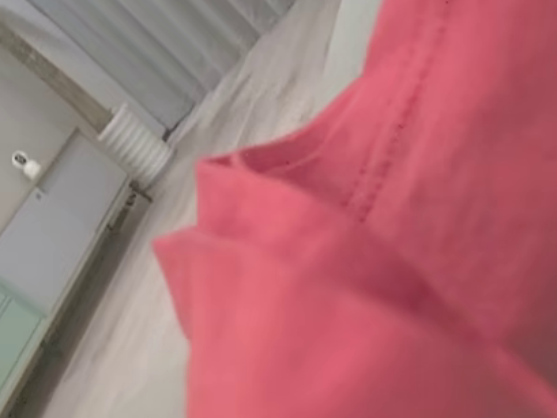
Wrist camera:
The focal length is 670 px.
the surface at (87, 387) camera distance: 2.082m
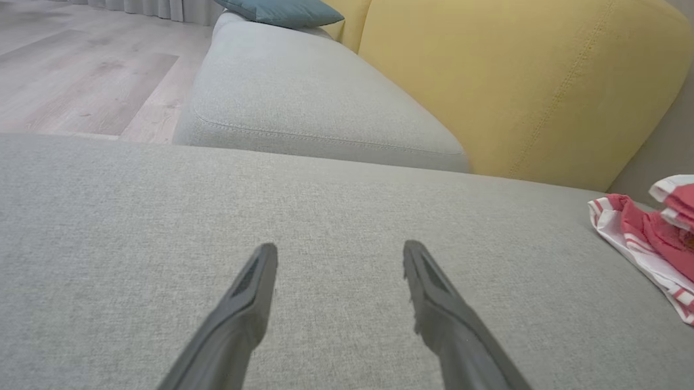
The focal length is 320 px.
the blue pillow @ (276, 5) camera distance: 1.443m
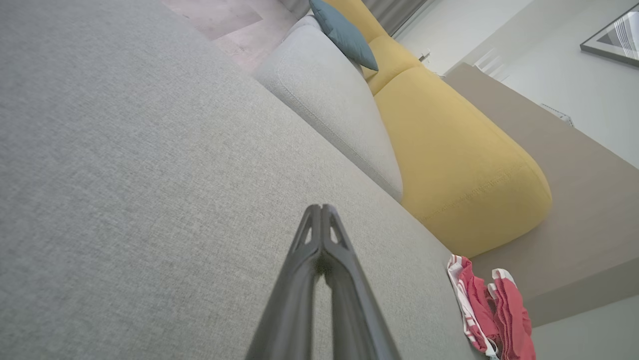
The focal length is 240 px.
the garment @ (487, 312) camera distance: 0.411m
